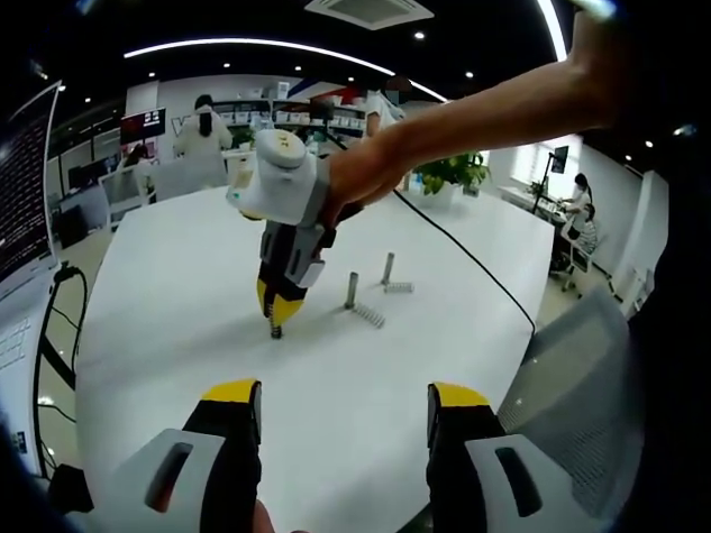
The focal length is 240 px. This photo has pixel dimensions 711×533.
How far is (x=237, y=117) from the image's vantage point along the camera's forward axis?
13.691 feet

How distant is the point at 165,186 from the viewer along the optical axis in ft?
2.751

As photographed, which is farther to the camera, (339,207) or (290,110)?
(290,110)

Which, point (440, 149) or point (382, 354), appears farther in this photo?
point (382, 354)

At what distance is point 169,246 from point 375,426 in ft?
1.881

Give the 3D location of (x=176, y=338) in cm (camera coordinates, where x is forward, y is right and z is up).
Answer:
(24.6, -24.3, -9.5)

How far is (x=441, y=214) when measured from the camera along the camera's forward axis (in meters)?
0.859

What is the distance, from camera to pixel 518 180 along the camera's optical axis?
13.657 feet

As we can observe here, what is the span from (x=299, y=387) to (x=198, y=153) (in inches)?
100.33

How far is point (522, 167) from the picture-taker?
157.65 inches

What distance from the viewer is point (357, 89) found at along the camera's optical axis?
5.186 metres

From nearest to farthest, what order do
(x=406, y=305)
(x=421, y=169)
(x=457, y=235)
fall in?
(x=406, y=305)
(x=457, y=235)
(x=421, y=169)

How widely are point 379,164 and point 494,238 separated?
0.714m

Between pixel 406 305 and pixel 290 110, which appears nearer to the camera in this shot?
pixel 406 305

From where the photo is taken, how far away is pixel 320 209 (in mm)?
205

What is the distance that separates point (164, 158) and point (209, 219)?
527.3cm

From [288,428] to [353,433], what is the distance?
2.53 inches

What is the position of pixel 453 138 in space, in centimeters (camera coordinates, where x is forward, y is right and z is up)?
(18.7, 9.2, 12.1)

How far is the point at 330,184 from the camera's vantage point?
8.02 inches

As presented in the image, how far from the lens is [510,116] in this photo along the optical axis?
0.159m

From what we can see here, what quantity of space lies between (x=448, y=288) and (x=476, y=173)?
0.606 meters

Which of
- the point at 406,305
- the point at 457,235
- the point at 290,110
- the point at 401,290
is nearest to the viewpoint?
the point at 406,305

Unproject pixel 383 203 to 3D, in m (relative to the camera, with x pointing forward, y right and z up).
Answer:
(0.866, 0.105, 0.236)
